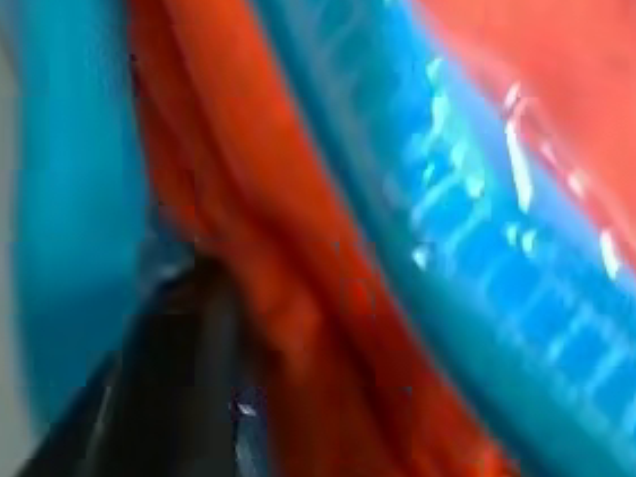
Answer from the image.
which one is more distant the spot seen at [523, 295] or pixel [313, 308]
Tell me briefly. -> Pixel [313, 308] is farther.
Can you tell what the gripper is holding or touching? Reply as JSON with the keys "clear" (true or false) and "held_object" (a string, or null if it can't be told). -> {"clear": false, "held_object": null}
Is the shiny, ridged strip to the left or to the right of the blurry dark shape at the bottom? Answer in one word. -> Right
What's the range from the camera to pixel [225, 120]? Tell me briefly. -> 8.3 cm or so.
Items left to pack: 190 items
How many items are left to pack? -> There are 190 items left to pack.
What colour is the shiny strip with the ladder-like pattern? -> Bright blue
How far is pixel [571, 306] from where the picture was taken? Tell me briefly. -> The depth is 6.5 cm.
